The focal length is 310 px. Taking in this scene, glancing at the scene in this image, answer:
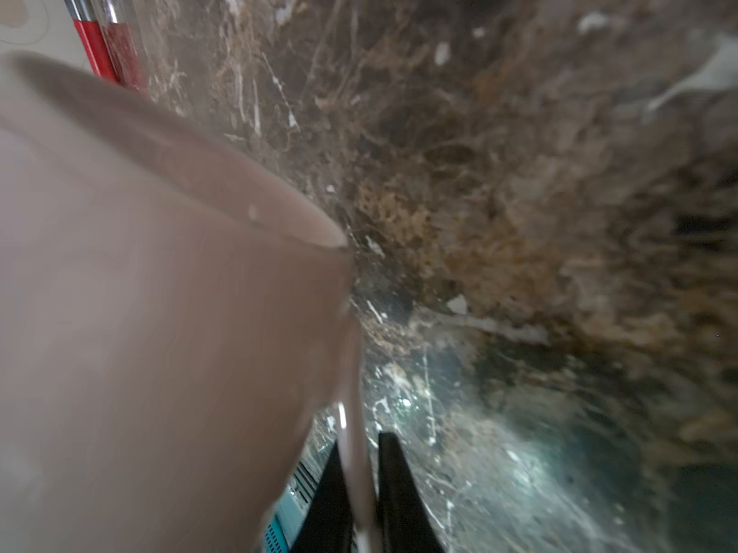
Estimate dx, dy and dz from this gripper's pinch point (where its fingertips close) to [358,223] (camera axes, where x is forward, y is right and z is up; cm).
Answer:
(1.7, -0.2, 6.7)

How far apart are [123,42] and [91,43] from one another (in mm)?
113

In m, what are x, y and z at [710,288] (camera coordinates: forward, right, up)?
(0.048, 0.053, -0.002)

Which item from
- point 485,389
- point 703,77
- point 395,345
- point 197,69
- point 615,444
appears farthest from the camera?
point 197,69

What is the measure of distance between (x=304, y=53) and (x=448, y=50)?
2.33 inches

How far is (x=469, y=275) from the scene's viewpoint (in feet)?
0.269

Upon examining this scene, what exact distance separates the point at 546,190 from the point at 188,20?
0.211m

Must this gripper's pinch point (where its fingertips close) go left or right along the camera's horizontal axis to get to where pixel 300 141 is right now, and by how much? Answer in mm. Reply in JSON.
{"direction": "left", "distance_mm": 26}

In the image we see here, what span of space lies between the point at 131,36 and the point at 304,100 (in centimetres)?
30.6

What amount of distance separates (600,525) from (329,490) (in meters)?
0.067

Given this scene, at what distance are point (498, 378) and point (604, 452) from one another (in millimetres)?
26

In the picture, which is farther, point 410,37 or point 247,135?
point 247,135

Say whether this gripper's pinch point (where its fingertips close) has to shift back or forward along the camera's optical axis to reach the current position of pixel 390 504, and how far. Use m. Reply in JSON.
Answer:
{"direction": "back", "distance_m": 0.027}

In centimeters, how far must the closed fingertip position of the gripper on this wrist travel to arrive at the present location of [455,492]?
5.4

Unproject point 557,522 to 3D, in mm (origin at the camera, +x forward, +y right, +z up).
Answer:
(88, 53, -64)

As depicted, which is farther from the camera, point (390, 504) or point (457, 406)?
point (457, 406)

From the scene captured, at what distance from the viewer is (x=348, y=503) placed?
0.071 m

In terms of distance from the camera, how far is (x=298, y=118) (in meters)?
0.119

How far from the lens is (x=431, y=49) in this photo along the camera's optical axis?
69 mm

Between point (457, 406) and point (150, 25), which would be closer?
point (457, 406)

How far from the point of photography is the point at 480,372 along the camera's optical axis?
0.091 meters

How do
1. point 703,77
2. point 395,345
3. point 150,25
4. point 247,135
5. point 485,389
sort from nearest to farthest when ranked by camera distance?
point 703,77 < point 485,389 < point 395,345 < point 247,135 < point 150,25

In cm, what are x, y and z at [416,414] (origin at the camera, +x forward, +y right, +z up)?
(12.5, 1.9, -5.1)

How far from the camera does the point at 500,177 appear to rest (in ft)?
0.220

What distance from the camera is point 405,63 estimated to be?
0.248 ft

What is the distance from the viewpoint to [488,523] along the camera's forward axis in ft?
0.369

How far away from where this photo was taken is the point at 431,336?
0.102 m
